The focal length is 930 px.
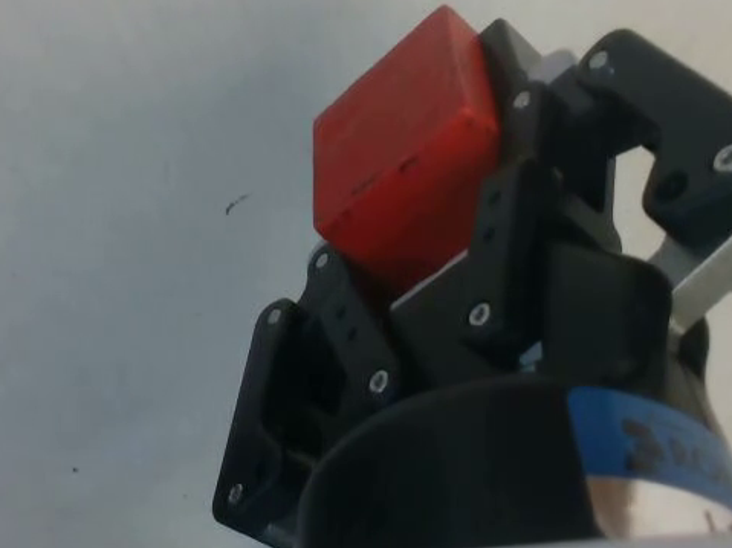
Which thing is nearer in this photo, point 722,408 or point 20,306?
point 20,306

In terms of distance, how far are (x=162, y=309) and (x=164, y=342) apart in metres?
0.02

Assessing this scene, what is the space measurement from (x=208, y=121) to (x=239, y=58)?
0.108 feet

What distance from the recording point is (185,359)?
1.584 feet

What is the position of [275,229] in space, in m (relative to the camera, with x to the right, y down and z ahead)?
(-0.042, -0.021, 0.430)

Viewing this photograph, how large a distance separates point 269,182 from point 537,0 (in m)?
0.14

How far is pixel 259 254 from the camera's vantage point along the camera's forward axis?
0.44 meters

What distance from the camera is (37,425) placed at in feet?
1.69

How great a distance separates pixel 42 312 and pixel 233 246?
0.355 ft

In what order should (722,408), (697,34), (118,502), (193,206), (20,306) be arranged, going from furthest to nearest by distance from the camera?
(118,502) > (722,408) > (20,306) > (193,206) > (697,34)

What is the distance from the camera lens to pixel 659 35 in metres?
0.37

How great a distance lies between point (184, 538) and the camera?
0.58 meters

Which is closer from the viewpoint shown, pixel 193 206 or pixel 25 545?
pixel 193 206

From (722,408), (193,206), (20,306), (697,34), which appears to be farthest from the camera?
(722,408)

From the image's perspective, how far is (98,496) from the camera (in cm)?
55.3

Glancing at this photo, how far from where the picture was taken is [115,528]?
0.57 metres

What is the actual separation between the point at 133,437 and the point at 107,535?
95mm

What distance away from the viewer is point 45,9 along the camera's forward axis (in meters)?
0.36

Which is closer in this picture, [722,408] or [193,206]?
[193,206]

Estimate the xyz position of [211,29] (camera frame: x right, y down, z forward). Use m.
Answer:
(-0.062, -0.098, 0.368)

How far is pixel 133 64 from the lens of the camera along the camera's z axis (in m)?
0.38

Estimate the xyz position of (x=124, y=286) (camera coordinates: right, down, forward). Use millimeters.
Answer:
(-118, 6, 452)

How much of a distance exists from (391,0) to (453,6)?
2.4 cm
